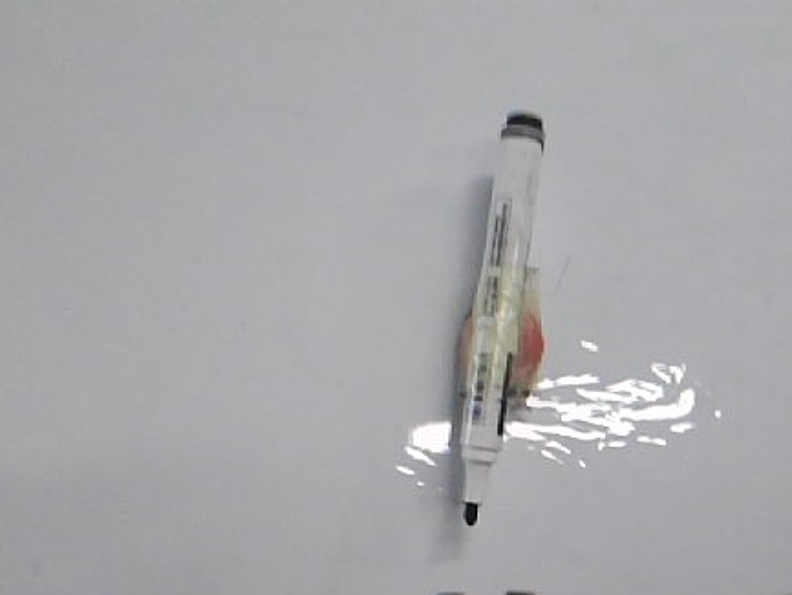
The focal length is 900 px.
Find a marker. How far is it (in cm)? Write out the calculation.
Position in the image: (496, 310)
Edge pixels: (470, 524), (523, 114)
Apparent span = sqrt((523 - 470)^2 + (524 - 114)^2) = 413 px
Actual span ≈ 13.7 cm
Distance from the camera = focal length * actual span / apparent span = 900 * 13.7 / 413 = 29.9 cm
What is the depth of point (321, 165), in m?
0.32
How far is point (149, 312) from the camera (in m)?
0.30
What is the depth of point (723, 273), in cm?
33.7
